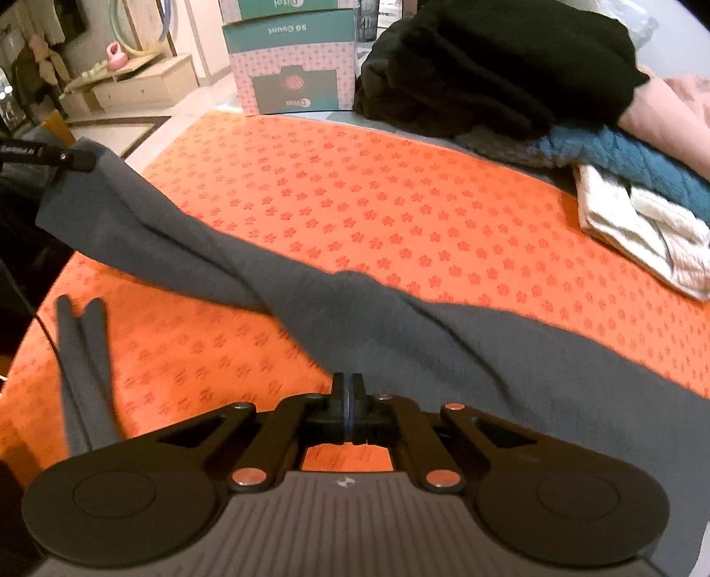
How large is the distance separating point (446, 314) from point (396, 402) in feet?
0.47

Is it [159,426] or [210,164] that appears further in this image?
[210,164]

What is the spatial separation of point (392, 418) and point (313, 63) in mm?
416

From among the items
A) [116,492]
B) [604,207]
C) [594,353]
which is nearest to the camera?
[116,492]

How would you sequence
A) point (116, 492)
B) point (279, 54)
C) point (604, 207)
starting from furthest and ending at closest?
1. point (279, 54)
2. point (604, 207)
3. point (116, 492)

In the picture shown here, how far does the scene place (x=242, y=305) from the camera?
0.26 metres

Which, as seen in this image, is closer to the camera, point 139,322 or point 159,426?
point 159,426

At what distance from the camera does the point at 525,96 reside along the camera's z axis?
0.789 feet

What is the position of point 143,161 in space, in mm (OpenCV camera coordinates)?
(-1290, -882, 1686)

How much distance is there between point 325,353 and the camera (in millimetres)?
233

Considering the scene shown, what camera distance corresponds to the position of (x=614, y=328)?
237 millimetres

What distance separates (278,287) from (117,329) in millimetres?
169

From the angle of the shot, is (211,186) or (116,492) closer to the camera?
(116,492)

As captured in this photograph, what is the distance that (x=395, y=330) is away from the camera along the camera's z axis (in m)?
0.23

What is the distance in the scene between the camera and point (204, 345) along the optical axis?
0.820 feet

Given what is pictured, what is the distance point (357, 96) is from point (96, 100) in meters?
3.75

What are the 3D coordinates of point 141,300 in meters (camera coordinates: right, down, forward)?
(-0.195, 0.001, 0.271)

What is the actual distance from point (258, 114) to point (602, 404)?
52.1 cm

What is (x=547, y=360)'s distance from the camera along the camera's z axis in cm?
21.7

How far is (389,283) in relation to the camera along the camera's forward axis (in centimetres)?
26.9

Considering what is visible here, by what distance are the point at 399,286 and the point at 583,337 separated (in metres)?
0.17

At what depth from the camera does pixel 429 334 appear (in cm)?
22.3

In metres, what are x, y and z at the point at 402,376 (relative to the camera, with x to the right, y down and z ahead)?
(0.039, 0.053, 0.219)
